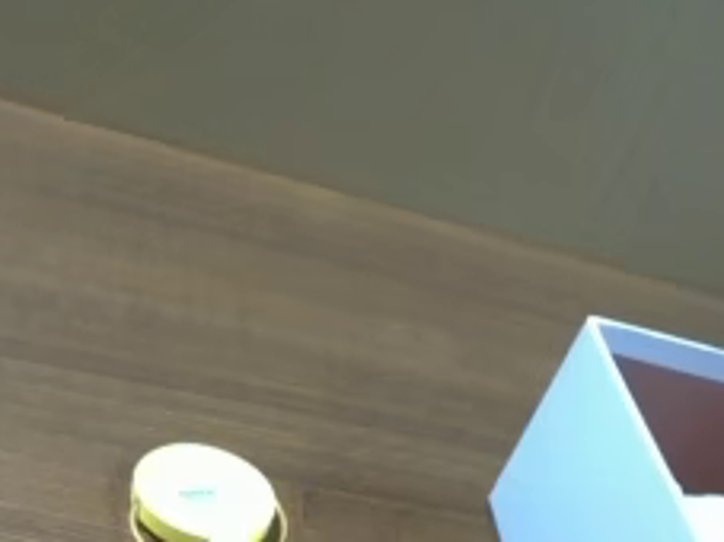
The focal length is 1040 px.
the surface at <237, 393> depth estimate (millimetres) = 425
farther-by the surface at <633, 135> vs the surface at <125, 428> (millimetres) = 258
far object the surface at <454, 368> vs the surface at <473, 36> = surface at <473, 36>
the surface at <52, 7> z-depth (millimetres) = 571
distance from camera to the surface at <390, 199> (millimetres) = 648
